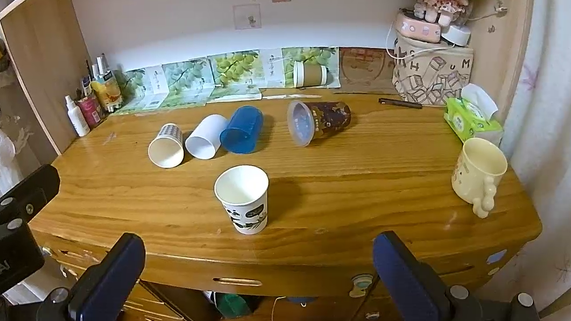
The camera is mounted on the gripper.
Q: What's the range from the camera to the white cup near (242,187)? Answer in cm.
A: Around 37.5 cm.
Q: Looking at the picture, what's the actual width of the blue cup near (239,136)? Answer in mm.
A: Around 64 mm.
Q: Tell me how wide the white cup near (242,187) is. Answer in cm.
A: Around 6.4 cm.
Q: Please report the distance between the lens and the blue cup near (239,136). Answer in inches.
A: Around 20.6 in.
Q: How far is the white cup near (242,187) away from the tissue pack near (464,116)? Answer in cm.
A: Around 46.7 cm.
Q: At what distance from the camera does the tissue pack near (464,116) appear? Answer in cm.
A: Around 44.6 cm.
